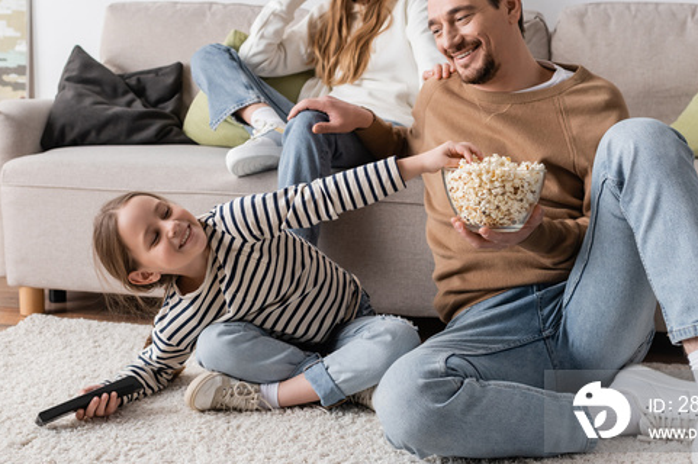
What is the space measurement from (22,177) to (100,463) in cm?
101

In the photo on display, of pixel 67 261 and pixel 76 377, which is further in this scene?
pixel 67 261

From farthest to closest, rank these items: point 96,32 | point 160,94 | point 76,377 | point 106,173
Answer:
1. point 96,32
2. point 160,94
3. point 106,173
4. point 76,377

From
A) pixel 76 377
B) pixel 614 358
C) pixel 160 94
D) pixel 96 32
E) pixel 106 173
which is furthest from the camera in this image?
pixel 96 32

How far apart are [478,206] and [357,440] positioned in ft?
1.66

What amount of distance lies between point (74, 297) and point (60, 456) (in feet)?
3.60

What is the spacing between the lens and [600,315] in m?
1.33

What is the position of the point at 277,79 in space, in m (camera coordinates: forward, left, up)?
(2.36, 0.20, 0.44)

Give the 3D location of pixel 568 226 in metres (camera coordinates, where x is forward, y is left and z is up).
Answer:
(1.40, -0.36, 0.01)

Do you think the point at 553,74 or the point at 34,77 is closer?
the point at 553,74

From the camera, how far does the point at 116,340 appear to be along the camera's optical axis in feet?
6.49

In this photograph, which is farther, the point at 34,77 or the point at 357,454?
the point at 34,77

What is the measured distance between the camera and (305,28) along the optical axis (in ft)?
7.64

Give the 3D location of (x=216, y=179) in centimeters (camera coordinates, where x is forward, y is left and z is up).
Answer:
(201, 32, 13)

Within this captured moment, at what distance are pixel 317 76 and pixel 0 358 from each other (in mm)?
1120

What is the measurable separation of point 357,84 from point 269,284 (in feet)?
2.77

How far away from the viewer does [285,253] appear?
1.59 m

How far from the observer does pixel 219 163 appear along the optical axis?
2.07 m

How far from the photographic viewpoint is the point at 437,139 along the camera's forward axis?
1584mm

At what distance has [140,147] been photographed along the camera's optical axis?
2.36 meters

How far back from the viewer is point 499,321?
56.3 inches

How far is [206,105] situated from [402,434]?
1.38 metres

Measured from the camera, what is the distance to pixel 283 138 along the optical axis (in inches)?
74.4
